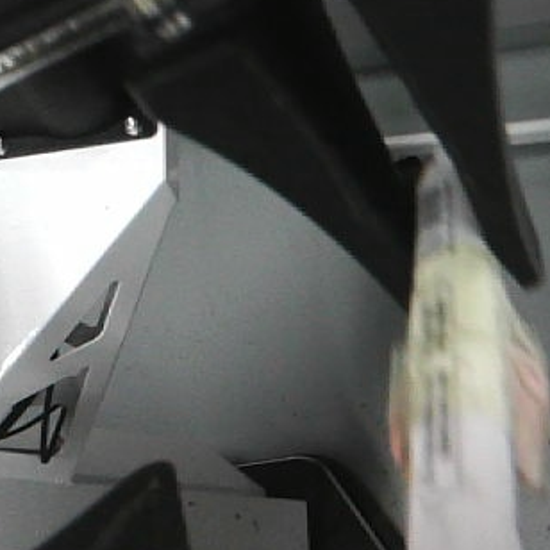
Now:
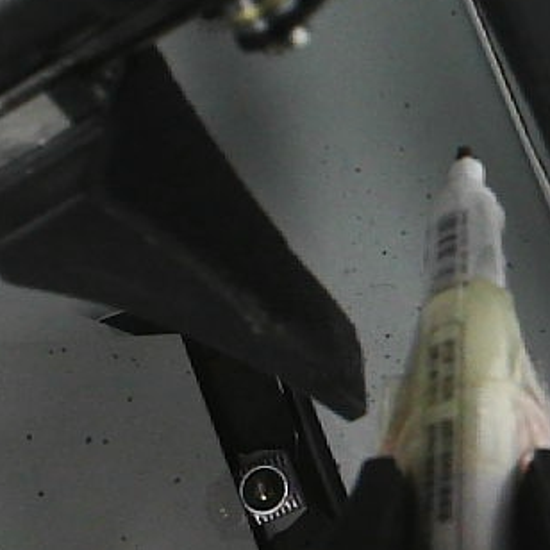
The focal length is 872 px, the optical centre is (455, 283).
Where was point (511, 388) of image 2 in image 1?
moved
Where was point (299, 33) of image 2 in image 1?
moved
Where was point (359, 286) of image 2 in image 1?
hidden
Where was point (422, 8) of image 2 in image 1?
out of view
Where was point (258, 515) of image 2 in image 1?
out of view
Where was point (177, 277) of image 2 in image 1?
moved
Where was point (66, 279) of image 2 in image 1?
moved
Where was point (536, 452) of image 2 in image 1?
on the gripper
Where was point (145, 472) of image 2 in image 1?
out of view
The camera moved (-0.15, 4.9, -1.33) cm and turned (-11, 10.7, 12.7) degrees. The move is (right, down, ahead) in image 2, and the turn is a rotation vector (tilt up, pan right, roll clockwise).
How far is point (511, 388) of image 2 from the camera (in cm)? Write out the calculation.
Match in image 1: it moved, so can't triangulate
Depth: about 12.2 cm
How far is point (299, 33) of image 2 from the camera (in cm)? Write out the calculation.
Match in image 1: it moved, so can't triangulate
Depth: about 11.3 cm
